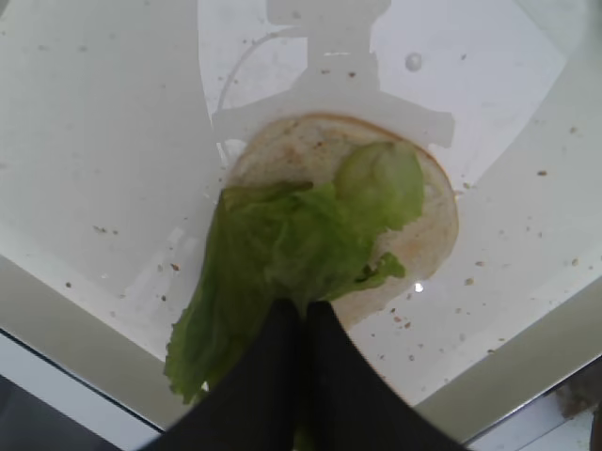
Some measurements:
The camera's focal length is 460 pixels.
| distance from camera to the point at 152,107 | 0.17 m. |
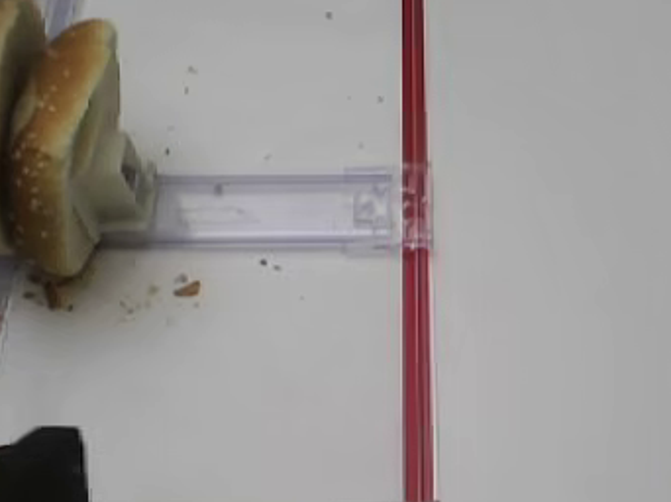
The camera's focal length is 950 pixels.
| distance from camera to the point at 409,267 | 0.38 m. |
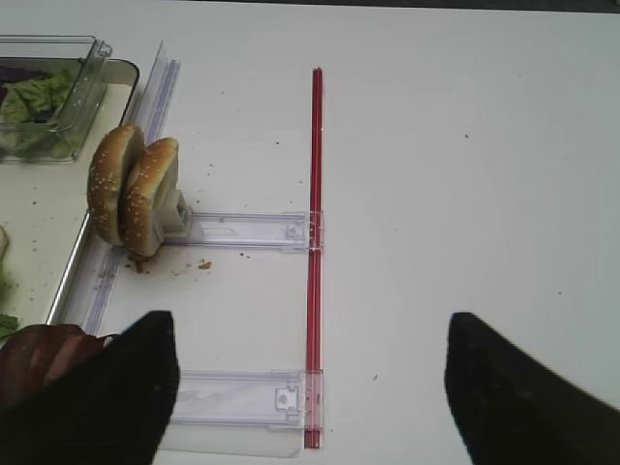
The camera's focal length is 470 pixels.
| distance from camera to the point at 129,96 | 0.49 m. |
